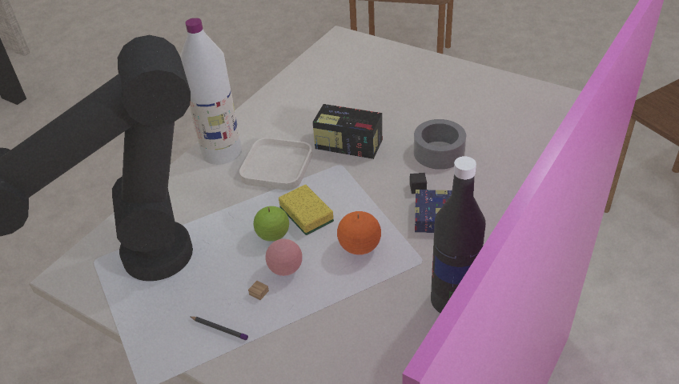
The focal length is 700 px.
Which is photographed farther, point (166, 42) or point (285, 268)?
point (285, 268)

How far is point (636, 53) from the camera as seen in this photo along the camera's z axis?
128.9 centimetres

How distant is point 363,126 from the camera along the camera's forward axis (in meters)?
1.418

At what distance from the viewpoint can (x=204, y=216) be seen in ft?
4.450

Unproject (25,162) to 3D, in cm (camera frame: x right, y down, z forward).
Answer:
(-47.0, -4.4, 104.1)

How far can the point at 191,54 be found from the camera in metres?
1.307

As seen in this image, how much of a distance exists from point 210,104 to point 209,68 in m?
0.080

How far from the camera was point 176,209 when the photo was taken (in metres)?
1.376

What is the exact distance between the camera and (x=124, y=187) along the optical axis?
45.10 inches

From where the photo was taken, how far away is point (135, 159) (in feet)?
3.601

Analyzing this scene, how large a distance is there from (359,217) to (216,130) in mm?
379

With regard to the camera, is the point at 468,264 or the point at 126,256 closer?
the point at 468,264

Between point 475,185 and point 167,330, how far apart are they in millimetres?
645

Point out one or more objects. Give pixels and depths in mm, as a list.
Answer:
- box (347, 130): 1426 mm
- sponge (306, 210): 1312 mm
- bottle (456, 234): 1020 mm

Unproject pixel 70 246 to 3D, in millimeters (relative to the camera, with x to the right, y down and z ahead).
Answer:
(-988, 199, 2562)

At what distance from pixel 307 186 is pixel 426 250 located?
26.8 cm

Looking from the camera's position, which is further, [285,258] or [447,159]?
[447,159]

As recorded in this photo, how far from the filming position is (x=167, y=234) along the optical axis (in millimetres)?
1186
